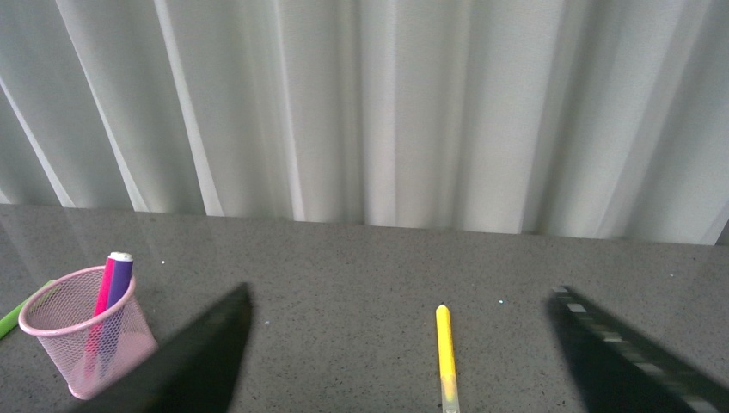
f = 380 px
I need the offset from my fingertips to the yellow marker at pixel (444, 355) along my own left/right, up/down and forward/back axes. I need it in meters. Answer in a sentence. Relative to the jaws and in their own frame, the yellow marker at pixel (444, 355) is 0.080 metres right, 0.284 metres down and 0.220 metres forward.
